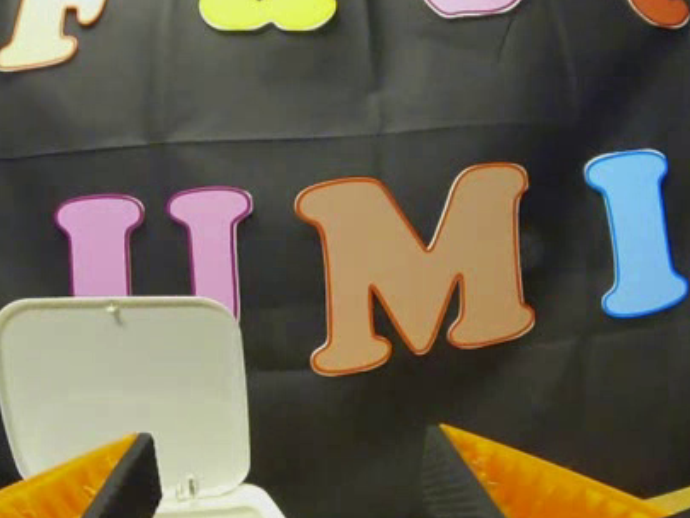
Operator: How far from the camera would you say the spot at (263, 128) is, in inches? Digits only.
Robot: 29.4
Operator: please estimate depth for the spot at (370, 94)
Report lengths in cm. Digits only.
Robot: 75.6
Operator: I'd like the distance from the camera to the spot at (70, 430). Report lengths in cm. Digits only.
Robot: 34.6
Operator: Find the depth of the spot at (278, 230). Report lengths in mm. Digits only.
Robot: 734
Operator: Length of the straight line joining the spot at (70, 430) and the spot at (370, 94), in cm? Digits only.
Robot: 63.6
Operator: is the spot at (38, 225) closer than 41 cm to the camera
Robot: no
